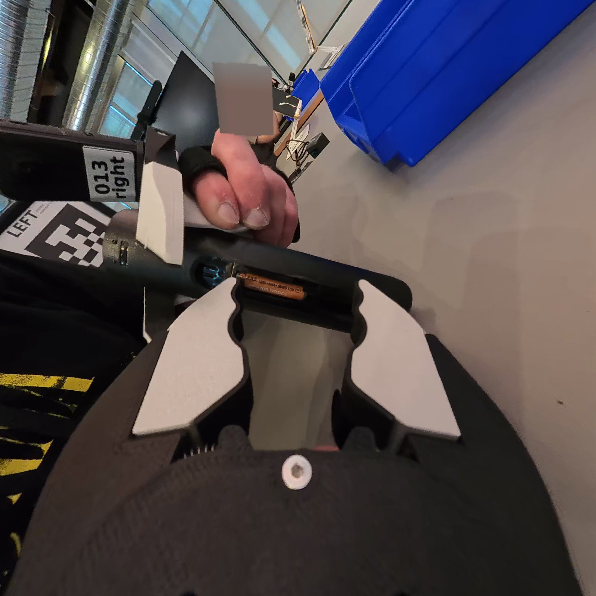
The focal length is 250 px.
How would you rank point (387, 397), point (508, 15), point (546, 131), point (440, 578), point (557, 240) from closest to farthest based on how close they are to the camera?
point (440, 578)
point (387, 397)
point (557, 240)
point (546, 131)
point (508, 15)

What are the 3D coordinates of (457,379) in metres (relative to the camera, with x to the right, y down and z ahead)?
(0.047, 0.024, 0.074)

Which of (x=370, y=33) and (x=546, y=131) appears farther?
(x=370, y=33)

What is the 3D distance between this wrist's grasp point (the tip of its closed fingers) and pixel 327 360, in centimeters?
8.7

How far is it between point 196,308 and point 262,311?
4.6cm

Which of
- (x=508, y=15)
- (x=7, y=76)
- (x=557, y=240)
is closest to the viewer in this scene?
(x=557, y=240)

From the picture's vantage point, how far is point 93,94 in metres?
3.50

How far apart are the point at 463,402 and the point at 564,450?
0.199 feet

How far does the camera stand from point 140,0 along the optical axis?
3280mm

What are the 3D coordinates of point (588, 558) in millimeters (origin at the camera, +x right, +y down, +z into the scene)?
(87, 78, 75)

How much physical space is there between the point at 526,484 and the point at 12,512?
31.0cm

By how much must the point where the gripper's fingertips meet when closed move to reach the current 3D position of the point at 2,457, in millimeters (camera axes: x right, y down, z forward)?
(-223, 129, 45)

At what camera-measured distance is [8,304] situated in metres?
0.25

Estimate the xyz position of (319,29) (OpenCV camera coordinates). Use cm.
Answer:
(31.6, -394.1, 366.4)

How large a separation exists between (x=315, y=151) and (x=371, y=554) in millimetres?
934

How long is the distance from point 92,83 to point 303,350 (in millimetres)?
5127

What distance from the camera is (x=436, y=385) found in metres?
0.07

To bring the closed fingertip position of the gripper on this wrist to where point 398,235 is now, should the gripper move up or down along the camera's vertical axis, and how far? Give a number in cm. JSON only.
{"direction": "up", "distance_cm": 4.6}

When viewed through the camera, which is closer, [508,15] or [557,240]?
[557,240]

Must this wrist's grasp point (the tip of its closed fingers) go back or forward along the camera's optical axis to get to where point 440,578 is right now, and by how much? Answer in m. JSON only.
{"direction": "back", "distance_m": 0.106}

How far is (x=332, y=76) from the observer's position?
0.35 m

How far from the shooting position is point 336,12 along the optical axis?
3.57m

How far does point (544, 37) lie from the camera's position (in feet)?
0.65

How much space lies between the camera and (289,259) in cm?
13.6

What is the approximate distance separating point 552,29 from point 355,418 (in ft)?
1.07

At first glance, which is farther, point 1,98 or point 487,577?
point 1,98

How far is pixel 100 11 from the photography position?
2944mm
